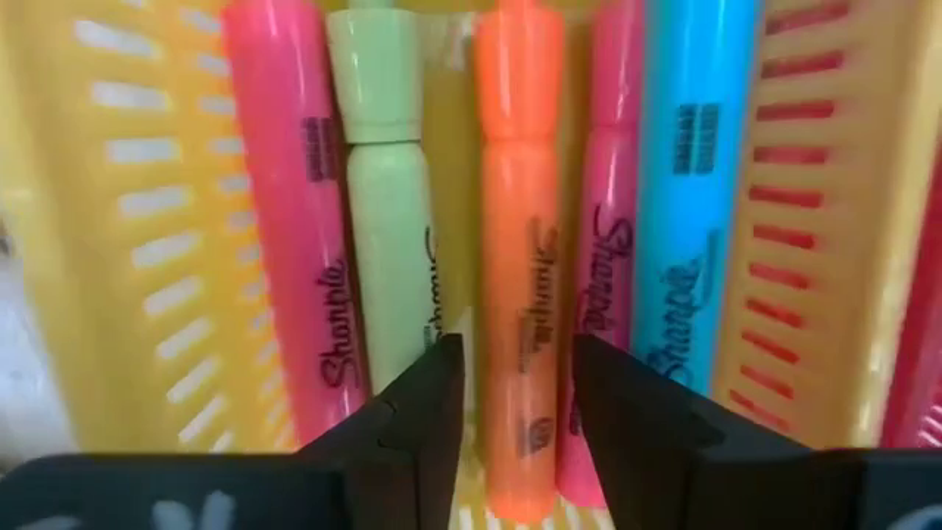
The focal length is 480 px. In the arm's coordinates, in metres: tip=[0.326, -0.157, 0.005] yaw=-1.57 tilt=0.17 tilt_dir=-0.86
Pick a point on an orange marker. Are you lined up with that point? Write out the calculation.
Orange marker: pixel (518, 252)
Where the gripper would land: (518, 348)
Gap right in the image ≈ -0.002 m
Gap up in the image ≈ 0.024 m
Image right, in the arm's axes = (cos(yaw), sin(yaw)) = (cos(-1.57), sin(-1.57)) = (0.001, -1.000)
Image up, in the arm's axes = (-sin(yaw), cos(yaw)) = (1.000, 0.001)
Move = gap right * image right + gap up * image up = -0.002 * (0.001, -1.000) + 0.024 * (1.000, 0.001) = (0.024, 0.002) m
Target = tip + move = (0.326, -0.157) + (0.024, 0.002) = (0.350, -0.155) m
Distance to move = sqrt(0.024^2 + 0.002^2) = 0.024 m
Lined up (within 0.02 m)? 0.024 >= 0.02, so no
